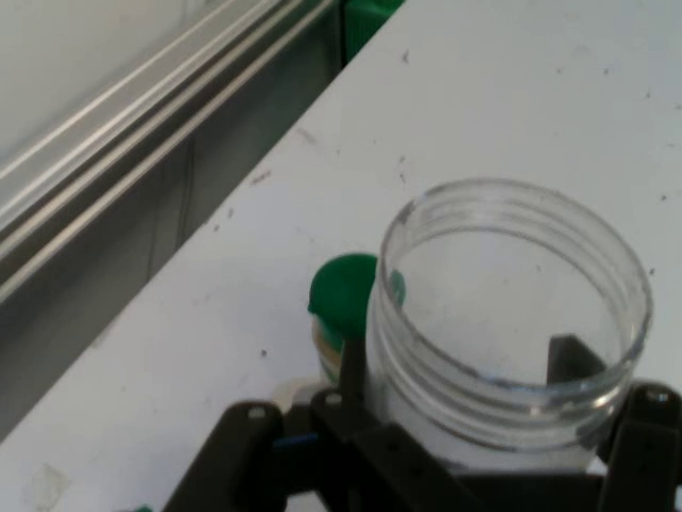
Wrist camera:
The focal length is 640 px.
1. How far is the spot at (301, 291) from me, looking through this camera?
0.38 meters.
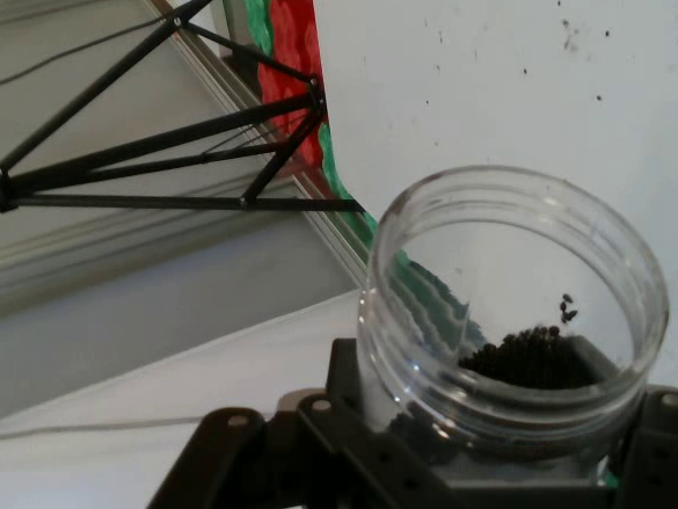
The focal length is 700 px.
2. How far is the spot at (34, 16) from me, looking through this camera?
2.28 meters.
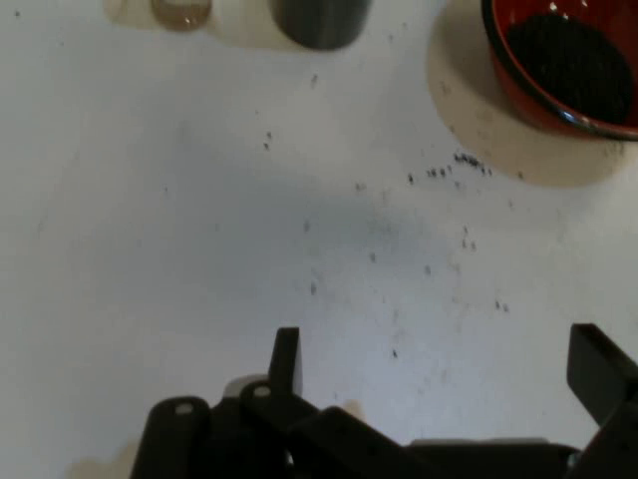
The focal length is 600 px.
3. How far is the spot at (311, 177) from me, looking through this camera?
0.37 meters.
